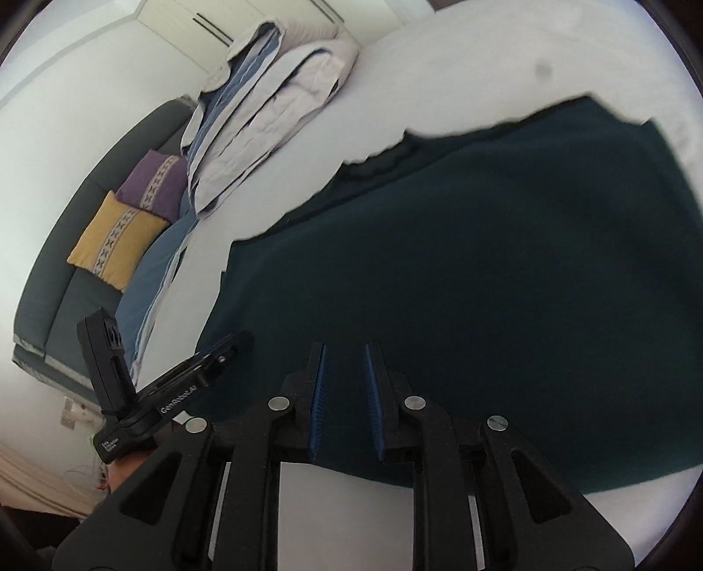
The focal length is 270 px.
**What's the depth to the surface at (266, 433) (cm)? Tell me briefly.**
6.5 centimetres.

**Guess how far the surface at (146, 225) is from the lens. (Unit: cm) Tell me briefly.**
Maybe 104.9 centimetres.

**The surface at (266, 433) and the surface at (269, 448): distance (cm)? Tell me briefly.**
Around 0.5 centimetres.

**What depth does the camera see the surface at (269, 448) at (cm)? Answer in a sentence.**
The surface at (269, 448) sits about 6.1 centimetres away.

